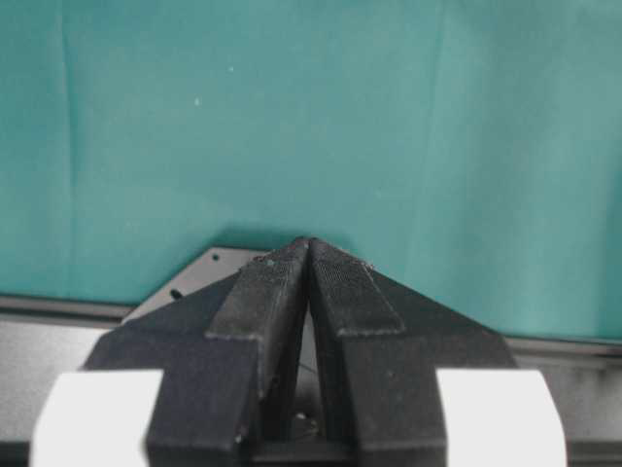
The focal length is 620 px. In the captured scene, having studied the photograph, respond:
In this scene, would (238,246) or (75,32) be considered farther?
(238,246)

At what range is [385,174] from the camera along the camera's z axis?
43.4 centimetres

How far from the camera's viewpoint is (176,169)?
428 millimetres

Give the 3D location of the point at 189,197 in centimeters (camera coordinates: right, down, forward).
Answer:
(-7.9, -2.3, 43.4)

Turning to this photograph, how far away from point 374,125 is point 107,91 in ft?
0.593

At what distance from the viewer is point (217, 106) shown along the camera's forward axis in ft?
1.365

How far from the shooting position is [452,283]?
18.14 inches

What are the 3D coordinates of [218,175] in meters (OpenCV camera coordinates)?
(-0.058, -0.038, 0.430)

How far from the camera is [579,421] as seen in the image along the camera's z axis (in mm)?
503

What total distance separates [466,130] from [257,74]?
0.488ft

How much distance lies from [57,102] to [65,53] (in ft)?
0.108

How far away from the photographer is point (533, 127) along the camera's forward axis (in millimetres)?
428

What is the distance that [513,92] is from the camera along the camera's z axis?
420 millimetres

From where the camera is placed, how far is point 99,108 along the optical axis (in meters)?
0.414

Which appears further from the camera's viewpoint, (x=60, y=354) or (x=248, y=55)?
(x=60, y=354)

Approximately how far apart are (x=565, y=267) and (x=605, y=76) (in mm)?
139

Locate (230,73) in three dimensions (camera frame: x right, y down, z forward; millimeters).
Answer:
(-47, -104, 410)

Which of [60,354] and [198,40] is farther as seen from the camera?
[60,354]

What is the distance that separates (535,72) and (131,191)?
28.8 centimetres

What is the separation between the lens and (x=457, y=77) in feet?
1.363

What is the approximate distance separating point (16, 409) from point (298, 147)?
11.91 inches
